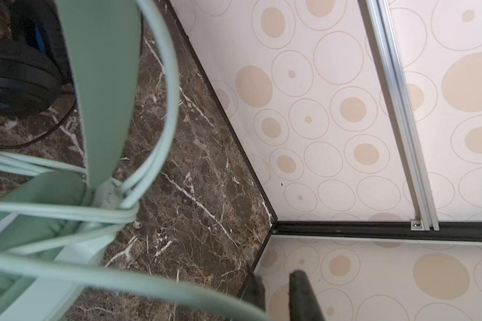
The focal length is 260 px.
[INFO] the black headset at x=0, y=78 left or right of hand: left
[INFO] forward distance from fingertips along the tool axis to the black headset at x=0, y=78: 8.3 inches
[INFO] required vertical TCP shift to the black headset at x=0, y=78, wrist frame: 0.5 inches up
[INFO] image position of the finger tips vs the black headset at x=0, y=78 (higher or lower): lower
